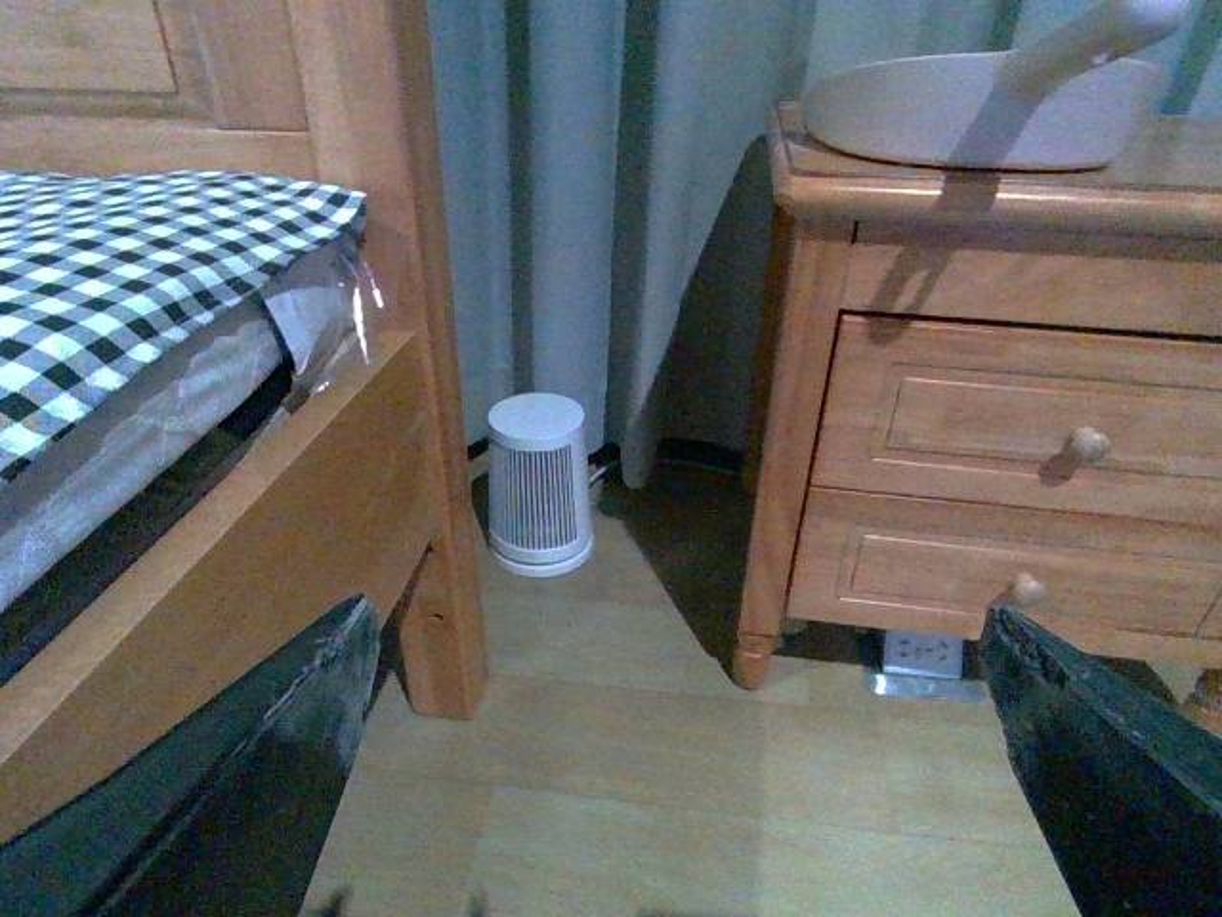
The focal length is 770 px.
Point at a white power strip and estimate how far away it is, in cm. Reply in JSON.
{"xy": [921, 656], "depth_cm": 76.1}
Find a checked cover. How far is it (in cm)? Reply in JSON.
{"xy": [134, 268], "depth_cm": 30.3}
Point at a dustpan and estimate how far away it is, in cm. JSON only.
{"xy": [984, 106], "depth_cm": 46.0}
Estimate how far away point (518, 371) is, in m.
0.99
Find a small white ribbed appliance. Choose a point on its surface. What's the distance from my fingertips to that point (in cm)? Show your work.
Where the fingertips would meet: at (677, 629), depth ≈ 10.2 cm
Small white ribbed appliance: at (537, 484), depth ≈ 87.4 cm
Forward = object depth - fingertip depth = 87.4 - 10.2 = 77.2 cm
Right of the fingertips ≈ -9.3 cm
Down from the fingertips ≈ -0.4 cm
Distance = √(forward² + right² + down²) = √(77.2² + (-9.3)² + (-0.4)²) = 77.8 cm
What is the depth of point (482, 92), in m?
0.80
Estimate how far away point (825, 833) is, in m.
0.64
